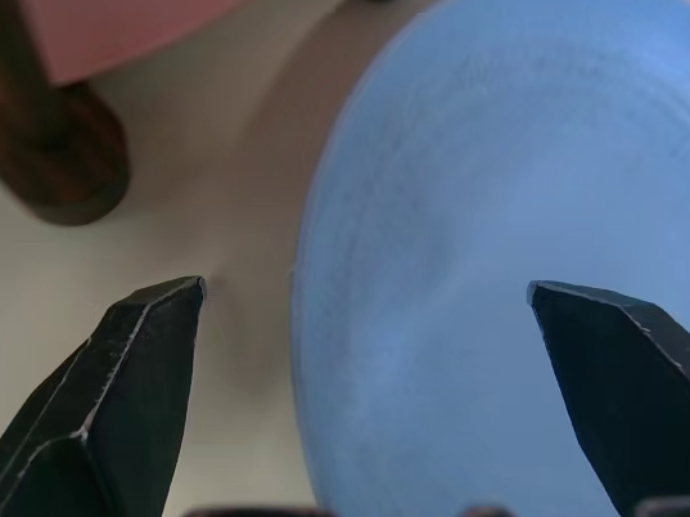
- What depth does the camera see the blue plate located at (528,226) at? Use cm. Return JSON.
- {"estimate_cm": 14.1}
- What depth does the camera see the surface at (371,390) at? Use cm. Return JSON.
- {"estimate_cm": 11.4}
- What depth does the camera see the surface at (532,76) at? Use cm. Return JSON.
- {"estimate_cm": 14.2}
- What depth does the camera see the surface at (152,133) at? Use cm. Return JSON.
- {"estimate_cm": 10.8}
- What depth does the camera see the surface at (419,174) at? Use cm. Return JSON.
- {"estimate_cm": 12.7}
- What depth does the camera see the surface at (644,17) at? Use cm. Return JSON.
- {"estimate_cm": 14.6}
